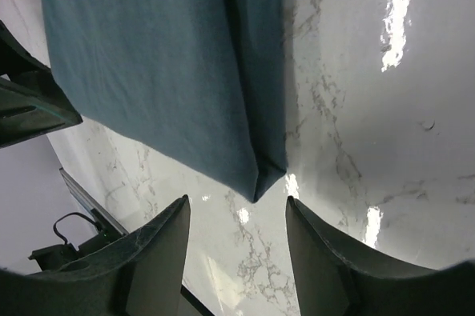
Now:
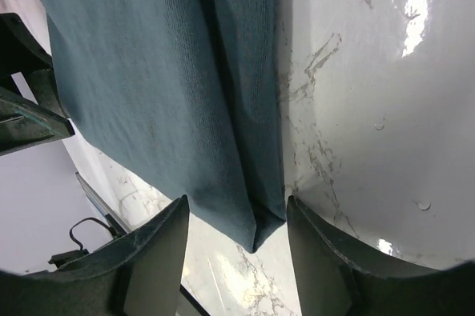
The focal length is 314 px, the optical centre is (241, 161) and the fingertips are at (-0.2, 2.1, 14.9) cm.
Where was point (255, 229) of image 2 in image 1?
[257, 177]
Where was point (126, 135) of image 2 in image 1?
[124, 91]
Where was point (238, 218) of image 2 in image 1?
[239, 162]
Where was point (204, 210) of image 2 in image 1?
[204, 159]
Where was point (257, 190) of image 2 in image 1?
[260, 136]
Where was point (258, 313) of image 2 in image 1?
[253, 287]
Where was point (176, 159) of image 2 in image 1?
[178, 104]
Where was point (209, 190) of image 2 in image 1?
[212, 131]
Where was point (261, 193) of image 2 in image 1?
[263, 140]
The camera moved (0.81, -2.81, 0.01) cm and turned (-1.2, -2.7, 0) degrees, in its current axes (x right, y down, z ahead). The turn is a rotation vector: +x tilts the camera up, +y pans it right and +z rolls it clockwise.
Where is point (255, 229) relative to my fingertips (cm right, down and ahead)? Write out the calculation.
Match in image 1: (257, 177)
Lens distortion: small
With the camera's turn undone = (257, 177) rotated by (1.2, 2.7, 0) degrees = (272, 170)
Disparity in y = 170 - 229 = -59 px
Pixels from centre = 170 - 161 = 9 px
Depth = (focal length * move down - pixels from centre * move ahead) / disparity = (314 * (-2.81) - 9 * 0.01) / (-59) = (-882.34 - 0.09) / (-59) = -882.43 / (-59) = 15.0 cm
Right of the camera = (x - centre x) * depth / focal length = (255 - 241) * 15.0 / 314 = 0.7 cm
Down from the camera = (y - centre y) * depth / focal length = (229 - 161) * 15.0 / 314 = 3.2 cm
From the fingertips = (right, down, depth) - fingertips = (0.7, 3.2, 15.0) - (-0.2, 2.1, 14.9) = (0.9, 1.1, 0.1) cm
Between the fingers? yes
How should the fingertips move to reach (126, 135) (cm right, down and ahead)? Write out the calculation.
Match in image 1: (124, 91)
Lens distortion: small
With the camera's turn undone = (124, 91) rotated by (1.2, 2.7, 0) degrees = (140, 85)
Disparity in y = 85 - 135 = -50 px
Pixels from centre = 85 - 161 = -76 px
Depth = (focal length * move down - pixels from centre * move ahead) / disparity = (314 * (-2.81) - (-76) * 0.01) / (-50) = (-882.34 - (-0.76)) / (-50) = -881.58 / (-50) = 17.6 cm
Right of the camera = (x - centre x) * depth / focal length = (126 - 241) * 17.6 / 314 = -6.4 cm
Down from the camera = (y - centre y) * depth / focal length = (135 - 161) * 17.6 / 314 = -1.5 cm
From the fingertips = (right, down, depth) - fingertips = (-6.4, -1.5, 17.6) - (-0.2, 2.1, 14.9) = (-6.2, -3.6, 2.7) cm
Between the fingers? no
